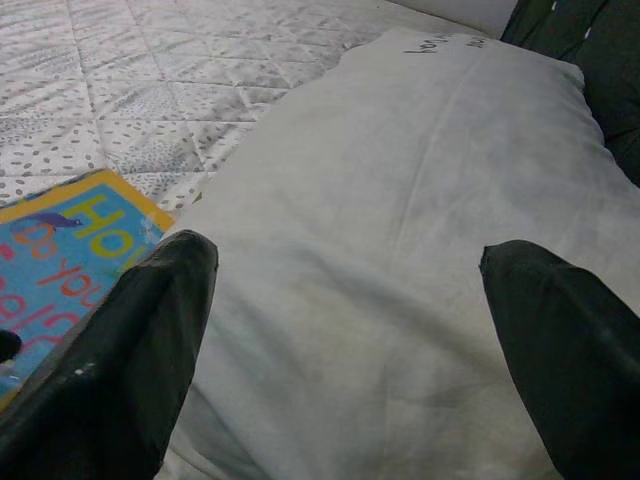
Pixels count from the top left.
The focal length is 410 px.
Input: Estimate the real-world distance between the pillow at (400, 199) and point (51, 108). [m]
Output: 0.446
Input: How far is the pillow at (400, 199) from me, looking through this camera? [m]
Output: 0.214
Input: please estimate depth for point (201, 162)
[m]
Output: 0.460
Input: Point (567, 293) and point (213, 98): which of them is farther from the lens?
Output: point (213, 98)
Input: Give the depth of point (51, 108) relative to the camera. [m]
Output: 0.460
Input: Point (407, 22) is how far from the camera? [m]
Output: 1.092
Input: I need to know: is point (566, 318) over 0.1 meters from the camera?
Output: no
